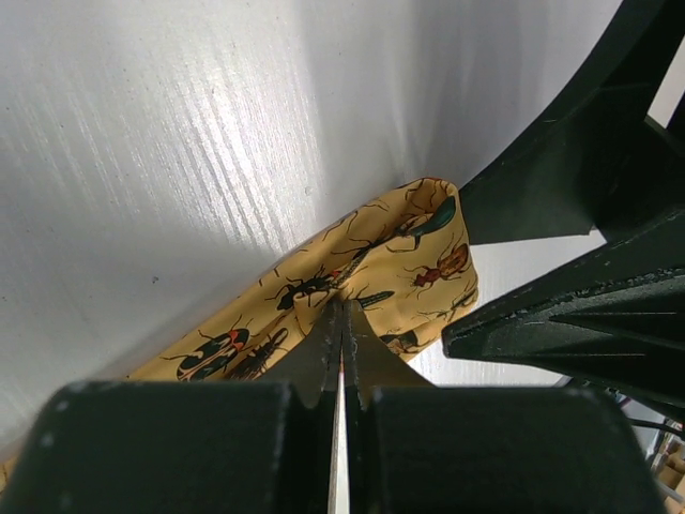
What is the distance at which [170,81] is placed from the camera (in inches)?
4.25

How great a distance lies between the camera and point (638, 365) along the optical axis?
126mm

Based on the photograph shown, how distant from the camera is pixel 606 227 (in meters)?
0.167

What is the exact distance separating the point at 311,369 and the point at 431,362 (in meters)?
0.154

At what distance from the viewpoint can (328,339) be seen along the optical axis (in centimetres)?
10.6

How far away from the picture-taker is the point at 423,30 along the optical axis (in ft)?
0.496

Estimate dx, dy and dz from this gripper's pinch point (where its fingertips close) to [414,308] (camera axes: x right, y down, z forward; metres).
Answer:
(0.029, 0.001, 0.015)

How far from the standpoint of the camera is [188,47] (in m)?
0.108

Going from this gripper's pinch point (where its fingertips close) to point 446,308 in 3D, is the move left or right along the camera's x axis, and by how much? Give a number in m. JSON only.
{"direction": "right", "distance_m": 0.042}

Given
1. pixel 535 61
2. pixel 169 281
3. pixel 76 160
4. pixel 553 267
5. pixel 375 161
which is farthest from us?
pixel 553 267

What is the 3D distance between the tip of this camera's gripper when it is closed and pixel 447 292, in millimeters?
44

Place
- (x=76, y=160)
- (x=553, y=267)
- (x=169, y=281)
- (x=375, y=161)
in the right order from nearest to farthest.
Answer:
1. (x=76, y=160)
2. (x=169, y=281)
3. (x=375, y=161)
4. (x=553, y=267)

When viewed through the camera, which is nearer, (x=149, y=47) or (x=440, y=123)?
(x=149, y=47)

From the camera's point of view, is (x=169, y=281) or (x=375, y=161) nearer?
(x=169, y=281)

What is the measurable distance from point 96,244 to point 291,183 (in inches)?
2.37

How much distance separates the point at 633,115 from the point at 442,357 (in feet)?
0.477

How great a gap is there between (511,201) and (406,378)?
0.100 meters

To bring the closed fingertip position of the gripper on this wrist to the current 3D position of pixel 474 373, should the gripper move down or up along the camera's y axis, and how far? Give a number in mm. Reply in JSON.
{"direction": "down", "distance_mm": 53}

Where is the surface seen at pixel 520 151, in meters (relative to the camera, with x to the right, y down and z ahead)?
(0.061, -0.038, 0.145)

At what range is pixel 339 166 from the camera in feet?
0.488

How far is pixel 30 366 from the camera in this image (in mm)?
110

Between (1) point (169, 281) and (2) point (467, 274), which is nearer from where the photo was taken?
(1) point (169, 281)

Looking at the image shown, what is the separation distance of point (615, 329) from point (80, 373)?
0.516ft

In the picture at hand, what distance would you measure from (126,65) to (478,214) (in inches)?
4.80

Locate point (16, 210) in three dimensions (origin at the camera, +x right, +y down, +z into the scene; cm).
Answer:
(-7.8, -1.2, 9.7)

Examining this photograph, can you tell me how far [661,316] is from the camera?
0.398 feet

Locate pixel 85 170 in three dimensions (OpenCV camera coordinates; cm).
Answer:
(-6.5, -2.2, 10.3)
